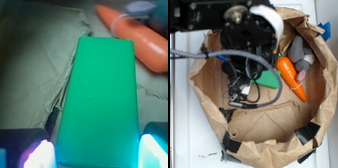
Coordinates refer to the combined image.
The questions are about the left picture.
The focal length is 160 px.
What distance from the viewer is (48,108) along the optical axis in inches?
6.47

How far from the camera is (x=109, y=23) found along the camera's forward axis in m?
0.156

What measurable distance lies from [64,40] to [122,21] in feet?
0.203

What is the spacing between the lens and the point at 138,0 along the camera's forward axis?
0.161m

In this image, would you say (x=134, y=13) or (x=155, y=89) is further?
(x=155, y=89)

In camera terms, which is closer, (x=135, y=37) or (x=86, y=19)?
(x=135, y=37)

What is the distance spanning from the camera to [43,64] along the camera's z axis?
17.3cm

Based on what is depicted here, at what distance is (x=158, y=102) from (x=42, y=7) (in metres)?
0.158

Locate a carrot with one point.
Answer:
[144,43]

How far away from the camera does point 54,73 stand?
169 mm

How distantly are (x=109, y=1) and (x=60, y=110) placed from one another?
12.3 centimetres

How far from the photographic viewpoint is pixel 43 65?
17.3 centimetres

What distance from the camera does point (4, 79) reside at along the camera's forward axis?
7.10 inches

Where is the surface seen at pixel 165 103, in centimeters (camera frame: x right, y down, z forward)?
(7.6, 1.9, 14.9)

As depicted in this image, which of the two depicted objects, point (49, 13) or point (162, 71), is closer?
point (162, 71)

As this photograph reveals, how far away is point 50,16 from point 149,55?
112mm

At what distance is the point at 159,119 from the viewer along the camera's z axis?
0.148 meters

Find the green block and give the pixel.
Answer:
(100, 103)

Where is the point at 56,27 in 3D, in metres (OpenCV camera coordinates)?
(-0.030, -0.060, 0.174)
